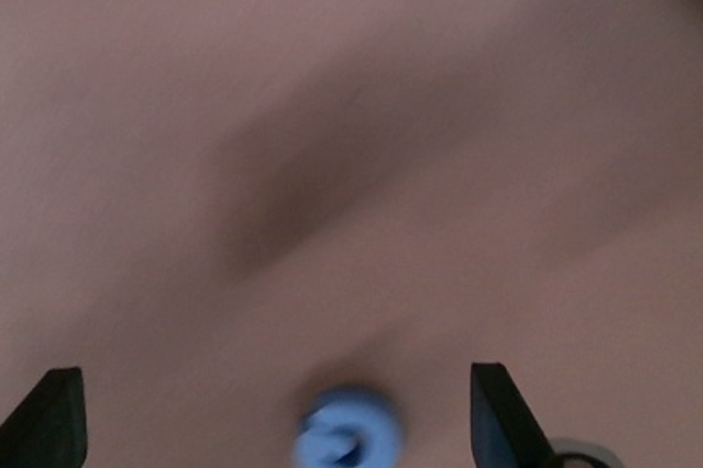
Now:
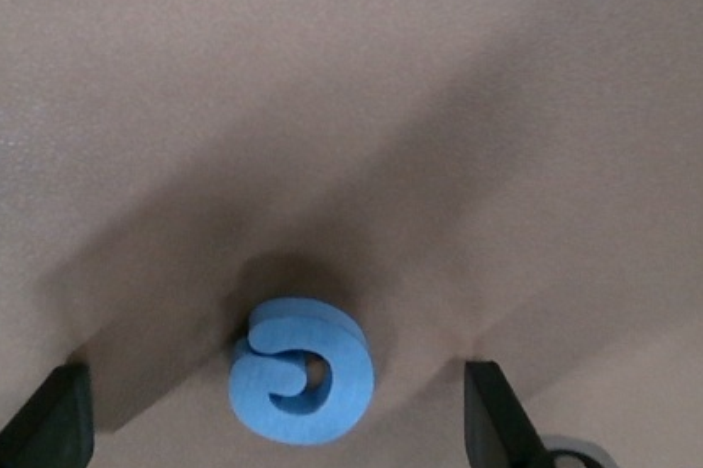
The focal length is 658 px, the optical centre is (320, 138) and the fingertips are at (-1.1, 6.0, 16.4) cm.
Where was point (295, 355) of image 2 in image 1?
[341, 434]
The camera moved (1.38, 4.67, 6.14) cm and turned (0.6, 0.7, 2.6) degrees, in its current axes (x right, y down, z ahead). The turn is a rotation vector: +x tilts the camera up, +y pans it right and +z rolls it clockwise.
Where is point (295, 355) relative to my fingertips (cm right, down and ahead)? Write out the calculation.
Same point in image 1: (341, 434)
Lens distortion: small
Without the rotation = (341, 434) rotated by (-0.6, -0.7, -2.6) degrees = (347, 441)
Disparity in y = 441 - 355 = 86 px
Pixels from centre = 441 - 138 = 303 px
Depth = (focal length * move down - pixels from centre * move ahead) / disparity = (658 * 4.67 - 303 * 6.14) / 86 = (3072.86 - 1860.42) / 86 = 1212.44 / 86 = 14.1 cm
Right of the camera = (x - centre x) * depth / focal length = (295 - 320) * 14.1 / 658 = -0.5 cm
Down from the camera = (y - centre y) * depth / focal length = (355 - 138) * 14.1 / 658 = 4.6 cm
From the fingertips = (right, down, depth) - fingertips = (-0.5, 4.6, 14.1) - (-1.1, 6.0, 16.4) = (0.6, -1.4, -2.3) cm
Between the fingers? maybe
